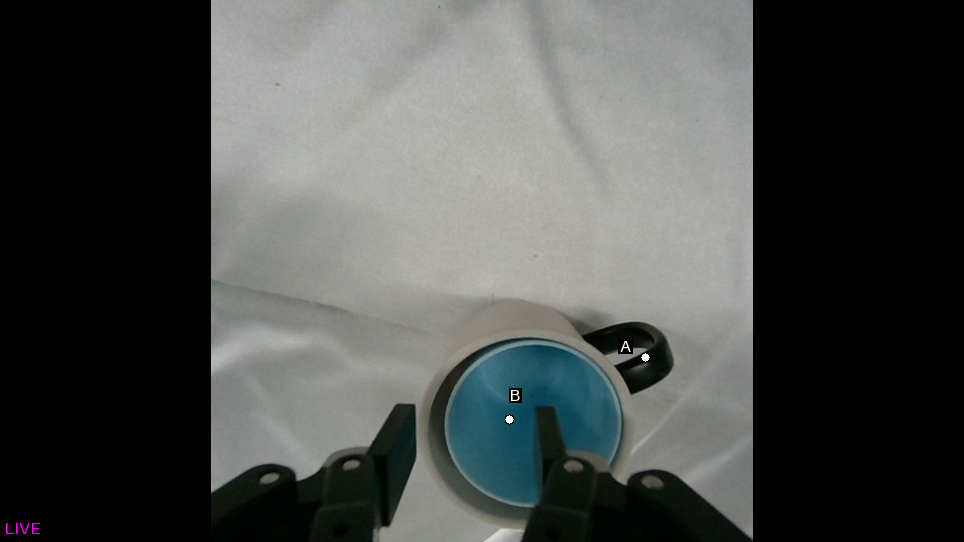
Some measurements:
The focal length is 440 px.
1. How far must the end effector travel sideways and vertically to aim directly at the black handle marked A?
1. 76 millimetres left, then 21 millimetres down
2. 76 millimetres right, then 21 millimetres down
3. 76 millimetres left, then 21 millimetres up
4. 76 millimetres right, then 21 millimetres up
4. 76 millimetres right, then 21 millimetres up
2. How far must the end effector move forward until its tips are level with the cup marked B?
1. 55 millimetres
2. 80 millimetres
2. 80 millimetres
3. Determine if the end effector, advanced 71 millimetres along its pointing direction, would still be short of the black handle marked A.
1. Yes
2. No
2. No
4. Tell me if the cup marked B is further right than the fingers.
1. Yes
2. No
1. Yes
